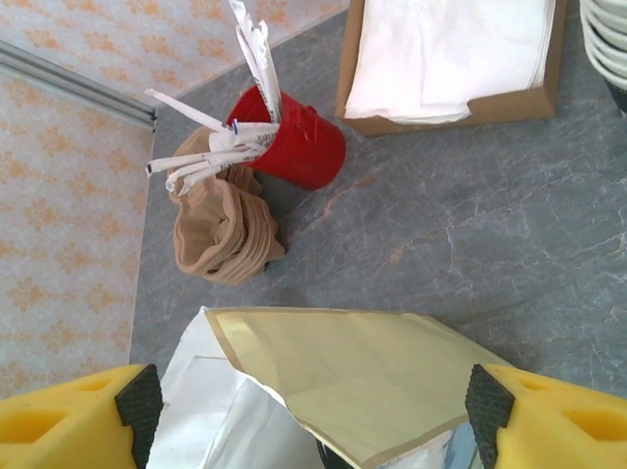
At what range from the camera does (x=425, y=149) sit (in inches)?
17.04

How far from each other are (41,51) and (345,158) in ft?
1.97

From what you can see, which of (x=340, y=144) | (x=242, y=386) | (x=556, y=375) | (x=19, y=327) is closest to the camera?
(x=242, y=386)

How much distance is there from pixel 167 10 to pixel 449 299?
0.57 metres

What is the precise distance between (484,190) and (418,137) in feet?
0.32

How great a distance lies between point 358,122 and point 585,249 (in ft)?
0.81

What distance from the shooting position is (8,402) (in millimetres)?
72

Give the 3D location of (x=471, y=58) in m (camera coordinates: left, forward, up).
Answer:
(-0.144, 0.365, 0.161)

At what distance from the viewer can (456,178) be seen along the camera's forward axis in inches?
15.97

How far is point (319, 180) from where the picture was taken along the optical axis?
1.635 ft

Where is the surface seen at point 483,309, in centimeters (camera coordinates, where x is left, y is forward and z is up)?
(-15.5, 36.9, -6.8)

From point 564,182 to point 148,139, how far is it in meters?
0.82

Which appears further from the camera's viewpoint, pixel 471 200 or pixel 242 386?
pixel 471 200

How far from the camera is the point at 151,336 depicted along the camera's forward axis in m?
0.70

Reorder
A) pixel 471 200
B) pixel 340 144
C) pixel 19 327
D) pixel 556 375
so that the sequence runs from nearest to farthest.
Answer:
pixel 556 375 < pixel 471 200 < pixel 340 144 < pixel 19 327

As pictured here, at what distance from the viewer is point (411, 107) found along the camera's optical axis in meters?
0.40

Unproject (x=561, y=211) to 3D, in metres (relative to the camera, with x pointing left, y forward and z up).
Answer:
(-0.211, 0.342, 0.020)

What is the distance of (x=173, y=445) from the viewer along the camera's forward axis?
0.781ft

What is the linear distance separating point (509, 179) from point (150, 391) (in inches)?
14.49

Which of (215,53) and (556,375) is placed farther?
(215,53)

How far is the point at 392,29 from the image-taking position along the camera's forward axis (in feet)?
1.41

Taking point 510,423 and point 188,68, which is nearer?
point 510,423

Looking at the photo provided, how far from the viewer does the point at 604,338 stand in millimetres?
310
